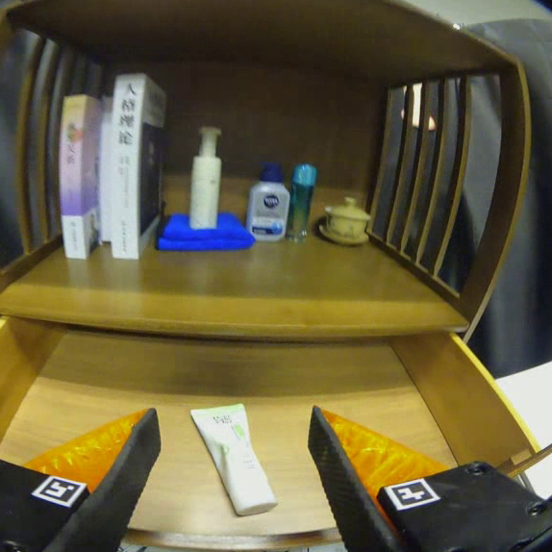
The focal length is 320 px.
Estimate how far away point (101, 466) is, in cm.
8.7
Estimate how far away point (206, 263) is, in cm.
38.2
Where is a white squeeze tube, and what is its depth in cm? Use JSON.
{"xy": [221, 422], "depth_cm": 27.7}
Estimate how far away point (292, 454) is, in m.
0.259
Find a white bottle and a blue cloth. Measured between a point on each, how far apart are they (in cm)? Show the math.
White bottle: at (204, 177), depth ≈ 43.0 cm
Blue cloth: at (230, 237), depth ≈ 43.1 cm
Gap across the image ≈ 11.1 cm
Depth gap = 43.1 - 43.0 = 0.1 cm
Distance = √(gap across the image² + depth gap²) = √(11.1² + 0.1²) = 11.1 cm
